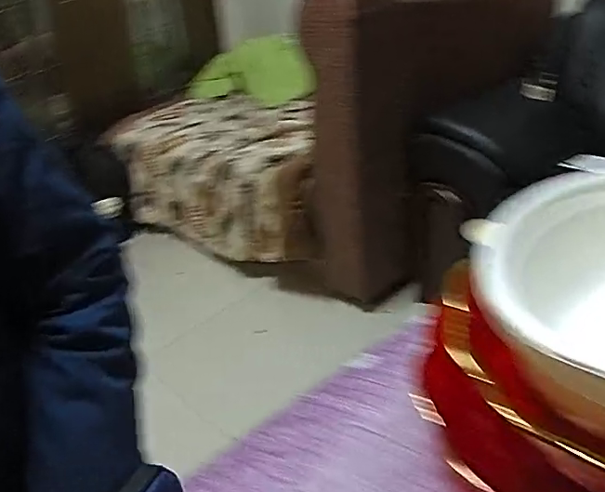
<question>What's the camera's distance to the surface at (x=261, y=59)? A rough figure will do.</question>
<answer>2.6 meters.</answer>
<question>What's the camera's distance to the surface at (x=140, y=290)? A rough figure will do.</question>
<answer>2.0 meters.</answer>
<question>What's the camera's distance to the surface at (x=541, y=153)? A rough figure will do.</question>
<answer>1.4 meters.</answer>
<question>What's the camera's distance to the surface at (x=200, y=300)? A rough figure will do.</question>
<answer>1.9 meters.</answer>
